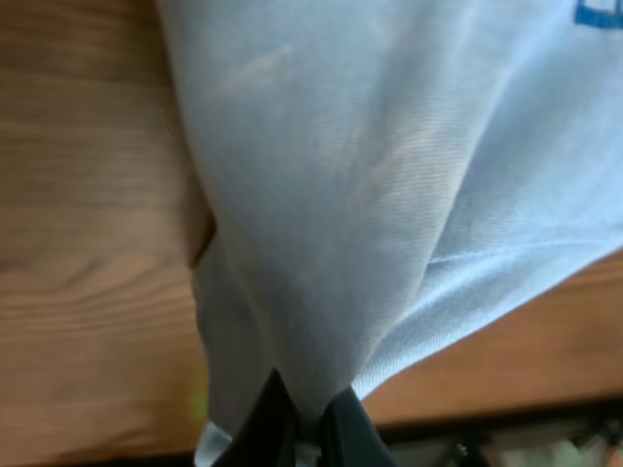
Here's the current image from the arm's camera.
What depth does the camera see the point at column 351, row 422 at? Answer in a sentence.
The point at column 351, row 422 appears at a camera distance of 6.6 cm.

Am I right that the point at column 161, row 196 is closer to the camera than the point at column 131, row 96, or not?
No

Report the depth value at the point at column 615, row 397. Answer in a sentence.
The camera's distance to the point at column 615, row 397 comes out to 45.2 cm.

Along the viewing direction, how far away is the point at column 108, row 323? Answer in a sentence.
The point at column 108, row 323 lies at roughly 21.8 cm from the camera.

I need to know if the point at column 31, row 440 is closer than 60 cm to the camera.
Yes

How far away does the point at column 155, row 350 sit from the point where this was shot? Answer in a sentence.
Relative to the camera, the point at column 155, row 350 sits at a depth of 24.0 cm.

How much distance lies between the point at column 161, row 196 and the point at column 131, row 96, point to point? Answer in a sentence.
The Euclidean distance from the point at column 161, row 196 to the point at column 131, row 96 measures 4.4 cm.

